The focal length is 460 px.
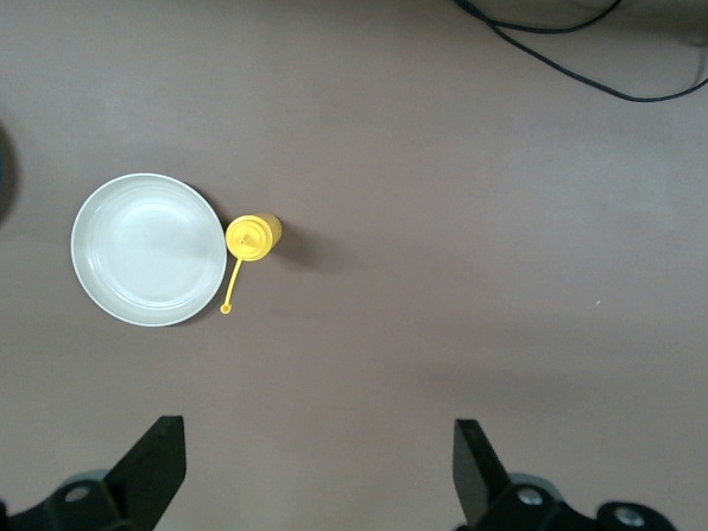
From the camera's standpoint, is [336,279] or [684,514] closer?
[336,279]

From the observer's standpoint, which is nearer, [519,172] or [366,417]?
[519,172]

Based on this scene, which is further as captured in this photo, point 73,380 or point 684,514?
point 684,514

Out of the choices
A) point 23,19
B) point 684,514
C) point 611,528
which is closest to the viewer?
point 611,528

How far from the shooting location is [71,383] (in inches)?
24.92

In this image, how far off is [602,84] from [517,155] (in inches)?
5.59

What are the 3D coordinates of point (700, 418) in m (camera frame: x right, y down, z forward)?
(0.503, 0.223, 0.663)

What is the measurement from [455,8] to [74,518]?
0.640 metres

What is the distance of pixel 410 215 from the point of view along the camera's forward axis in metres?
0.610

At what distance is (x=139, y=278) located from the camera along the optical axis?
1.995 ft

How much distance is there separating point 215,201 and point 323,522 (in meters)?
0.486

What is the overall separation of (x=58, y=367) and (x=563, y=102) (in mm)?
769

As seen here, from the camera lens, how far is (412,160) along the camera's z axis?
600mm

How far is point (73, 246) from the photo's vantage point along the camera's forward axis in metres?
0.580

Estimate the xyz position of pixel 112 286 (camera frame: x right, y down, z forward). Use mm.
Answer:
(-319, 28, 604)

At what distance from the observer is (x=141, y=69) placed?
0.578 metres

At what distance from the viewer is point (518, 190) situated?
0.610 m

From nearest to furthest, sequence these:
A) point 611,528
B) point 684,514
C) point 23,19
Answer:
point 611,528
point 23,19
point 684,514

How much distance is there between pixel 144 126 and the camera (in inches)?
23.14

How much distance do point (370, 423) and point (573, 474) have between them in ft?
1.018

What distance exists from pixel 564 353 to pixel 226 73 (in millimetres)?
592

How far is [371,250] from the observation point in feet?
2.017

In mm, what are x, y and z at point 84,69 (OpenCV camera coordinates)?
(-342, -249, 576)
